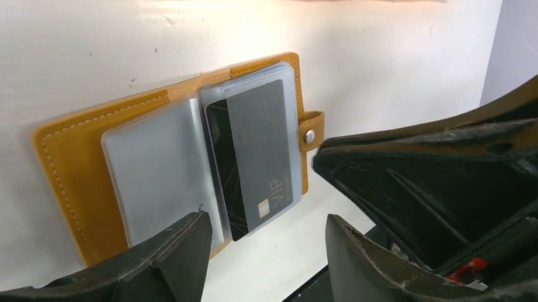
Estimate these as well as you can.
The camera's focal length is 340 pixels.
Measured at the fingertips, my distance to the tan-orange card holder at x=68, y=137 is 3 inches.
